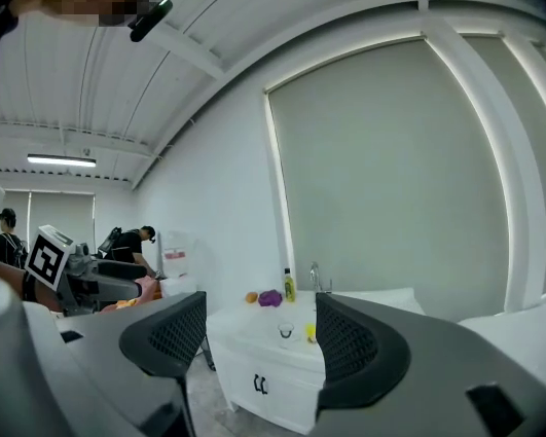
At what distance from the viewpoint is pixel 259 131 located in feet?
3.76

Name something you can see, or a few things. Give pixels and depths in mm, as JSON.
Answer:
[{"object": "cup", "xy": [286, 329], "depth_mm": 755}]

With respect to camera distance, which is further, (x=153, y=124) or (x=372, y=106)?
(x=153, y=124)

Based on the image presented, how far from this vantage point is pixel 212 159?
1411mm

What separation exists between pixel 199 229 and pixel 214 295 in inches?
26.57

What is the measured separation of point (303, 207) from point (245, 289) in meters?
0.80

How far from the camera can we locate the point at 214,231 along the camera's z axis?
1.38m

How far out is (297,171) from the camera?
3.682ft

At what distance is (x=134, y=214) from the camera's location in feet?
9.33

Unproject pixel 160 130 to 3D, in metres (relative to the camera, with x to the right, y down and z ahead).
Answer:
(-1.523, -1.213, 1.651)

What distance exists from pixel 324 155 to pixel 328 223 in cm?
47.5

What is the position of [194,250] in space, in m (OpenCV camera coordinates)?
(-0.814, 0.337, 1.496)

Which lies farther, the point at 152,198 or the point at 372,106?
the point at 152,198

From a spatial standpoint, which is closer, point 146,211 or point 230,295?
point 230,295

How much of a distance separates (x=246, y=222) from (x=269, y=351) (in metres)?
0.86

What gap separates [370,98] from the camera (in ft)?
2.75

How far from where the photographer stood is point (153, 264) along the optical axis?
217.2 centimetres

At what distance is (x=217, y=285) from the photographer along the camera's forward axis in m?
1.35
